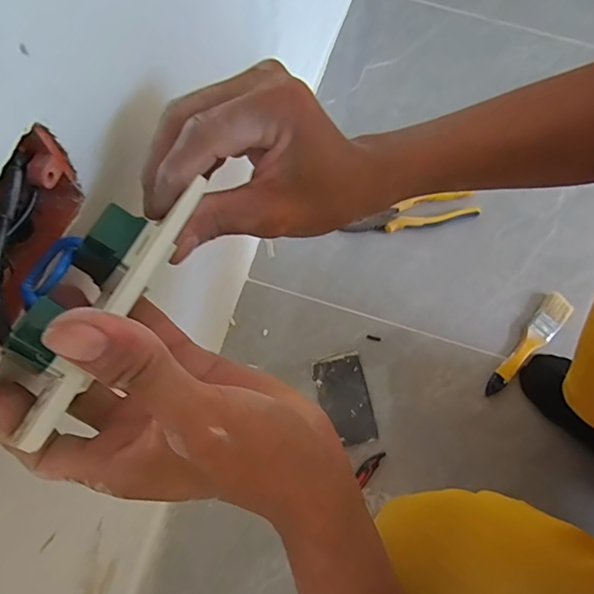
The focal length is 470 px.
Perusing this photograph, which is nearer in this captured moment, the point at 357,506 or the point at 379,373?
the point at 357,506

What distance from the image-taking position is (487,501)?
297 millimetres

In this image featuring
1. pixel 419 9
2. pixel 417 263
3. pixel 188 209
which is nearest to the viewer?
pixel 188 209

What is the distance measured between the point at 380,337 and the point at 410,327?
0.046m

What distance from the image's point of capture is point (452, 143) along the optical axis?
26.6cm

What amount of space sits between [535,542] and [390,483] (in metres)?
0.338

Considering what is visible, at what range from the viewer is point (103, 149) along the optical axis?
0.227 m

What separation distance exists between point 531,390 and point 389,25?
27.50 inches

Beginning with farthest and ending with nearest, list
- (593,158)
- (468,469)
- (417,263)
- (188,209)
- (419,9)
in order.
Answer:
(419,9) → (417,263) → (468,469) → (593,158) → (188,209)

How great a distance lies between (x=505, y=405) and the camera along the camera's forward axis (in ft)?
2.120

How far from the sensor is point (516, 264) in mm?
701

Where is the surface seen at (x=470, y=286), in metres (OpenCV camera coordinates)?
(0.252, -0.015, 0.689)

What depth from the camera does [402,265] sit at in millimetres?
688

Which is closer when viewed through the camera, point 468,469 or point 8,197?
point 8,197

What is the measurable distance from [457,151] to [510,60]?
661mm

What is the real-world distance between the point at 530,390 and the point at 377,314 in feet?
0.760

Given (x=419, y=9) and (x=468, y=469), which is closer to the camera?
(x=468, y=469)

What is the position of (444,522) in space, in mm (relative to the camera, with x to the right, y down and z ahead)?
(87, 132, 278)

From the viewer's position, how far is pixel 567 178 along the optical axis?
1.042ft

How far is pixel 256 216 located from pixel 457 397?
0.520 m

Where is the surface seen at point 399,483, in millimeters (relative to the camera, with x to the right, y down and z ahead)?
(132, 241, 610)

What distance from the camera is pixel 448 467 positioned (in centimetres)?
62.4

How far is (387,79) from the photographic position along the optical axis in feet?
2.559
